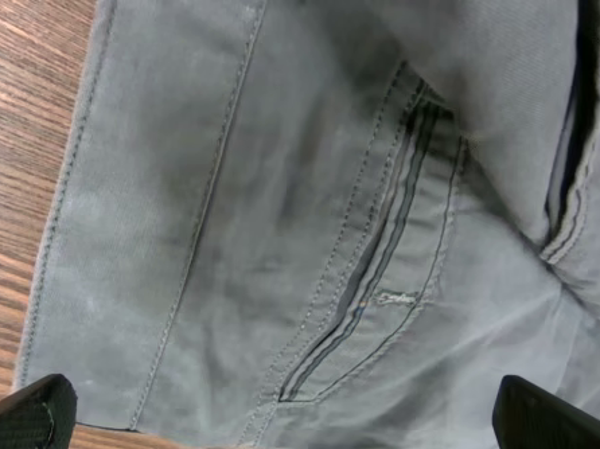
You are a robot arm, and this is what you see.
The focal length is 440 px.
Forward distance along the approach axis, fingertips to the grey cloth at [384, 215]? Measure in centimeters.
8.7
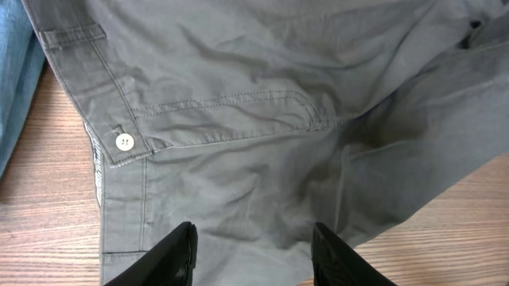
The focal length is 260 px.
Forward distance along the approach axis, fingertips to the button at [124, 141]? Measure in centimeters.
13.6
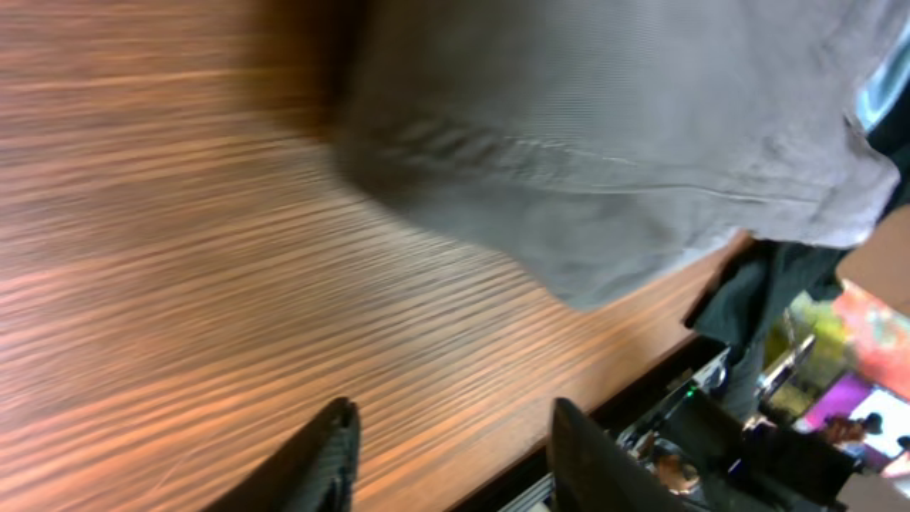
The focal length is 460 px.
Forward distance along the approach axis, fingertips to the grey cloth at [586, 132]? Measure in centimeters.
2.6
